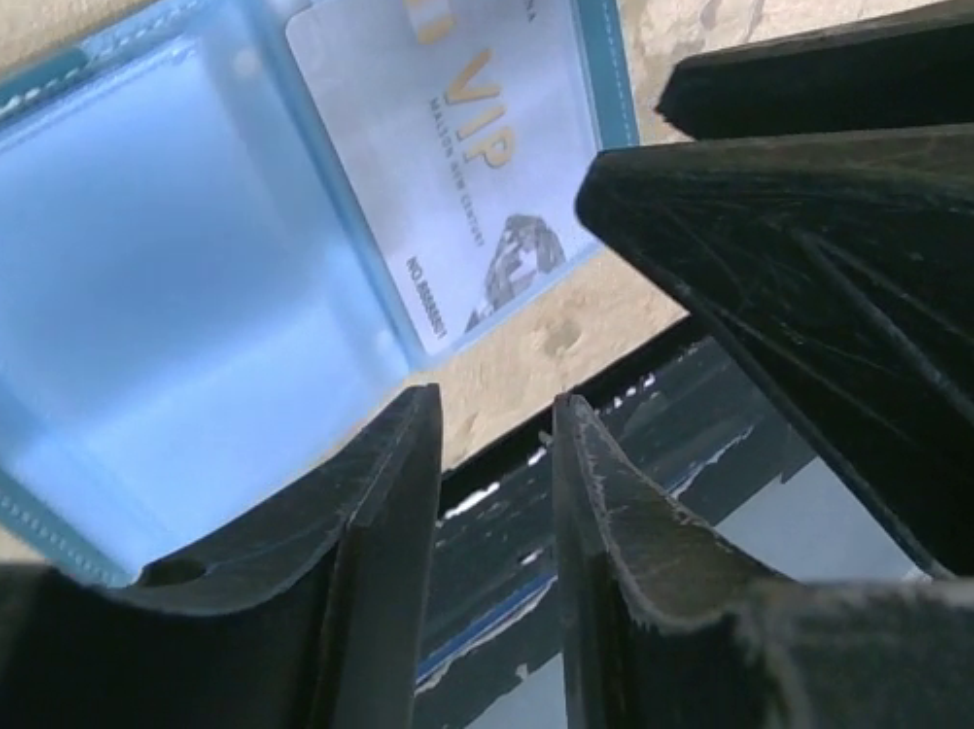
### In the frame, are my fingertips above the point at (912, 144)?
no

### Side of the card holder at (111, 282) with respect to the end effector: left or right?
left

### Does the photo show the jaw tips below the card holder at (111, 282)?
yes

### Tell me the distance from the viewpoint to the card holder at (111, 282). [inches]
5

